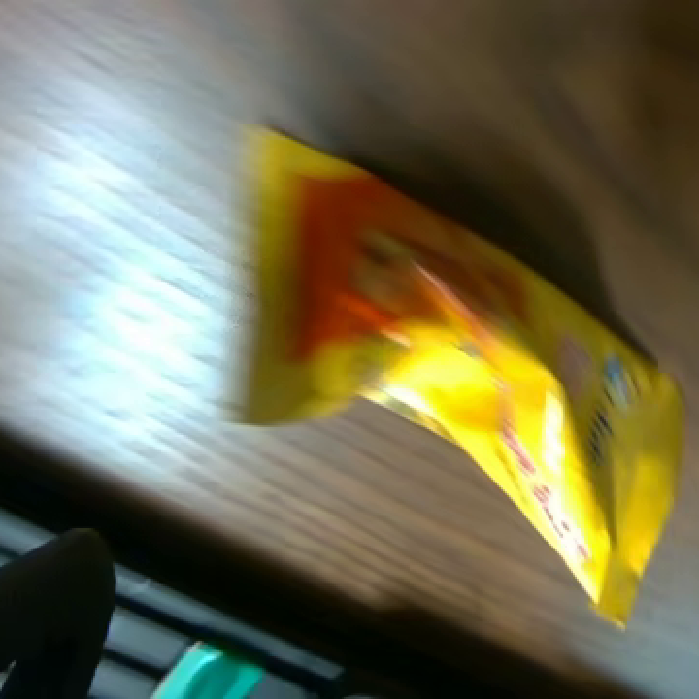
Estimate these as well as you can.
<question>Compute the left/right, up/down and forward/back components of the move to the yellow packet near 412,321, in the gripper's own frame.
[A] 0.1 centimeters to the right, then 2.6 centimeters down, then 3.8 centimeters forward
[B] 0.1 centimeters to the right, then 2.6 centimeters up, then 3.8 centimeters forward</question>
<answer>[B]</answer>
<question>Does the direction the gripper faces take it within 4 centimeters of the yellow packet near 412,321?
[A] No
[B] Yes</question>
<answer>[B]</answer>
